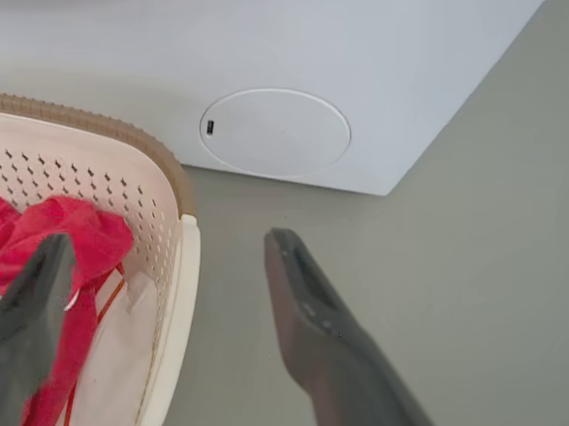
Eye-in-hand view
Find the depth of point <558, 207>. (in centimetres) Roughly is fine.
50 centimetres
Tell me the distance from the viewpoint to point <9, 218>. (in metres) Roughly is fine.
0.33 metres
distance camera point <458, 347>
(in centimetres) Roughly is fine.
43 centimetres
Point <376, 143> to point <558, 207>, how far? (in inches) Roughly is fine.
8 inches
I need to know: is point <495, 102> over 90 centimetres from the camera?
no
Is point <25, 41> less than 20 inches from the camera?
yes
